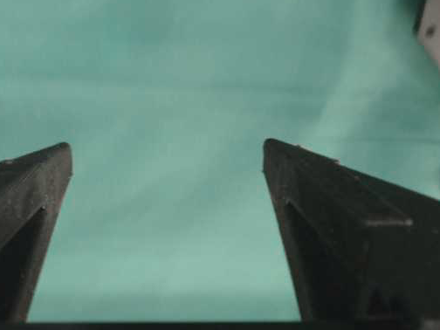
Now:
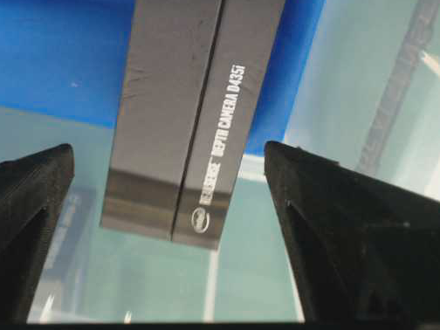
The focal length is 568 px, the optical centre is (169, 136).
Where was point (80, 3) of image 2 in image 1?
out of view
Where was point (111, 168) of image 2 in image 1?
out of view
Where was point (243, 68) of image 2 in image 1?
out of view
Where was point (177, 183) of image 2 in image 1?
out of view
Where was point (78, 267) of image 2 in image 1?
out of view
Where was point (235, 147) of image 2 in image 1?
out of view
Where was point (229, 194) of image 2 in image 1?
out of view
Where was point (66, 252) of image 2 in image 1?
out of view
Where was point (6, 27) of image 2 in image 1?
out of view
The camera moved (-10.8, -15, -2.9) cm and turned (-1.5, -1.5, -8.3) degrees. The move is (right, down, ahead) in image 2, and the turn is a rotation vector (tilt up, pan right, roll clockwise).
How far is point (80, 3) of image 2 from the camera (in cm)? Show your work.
In image 1: out of view, so can't triangulate
Estimated depth ≈ 29.4 cm
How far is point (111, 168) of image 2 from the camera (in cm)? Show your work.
In image 1: out of view, so can't triangulate
Estimated depth ≈ 23.2 cm
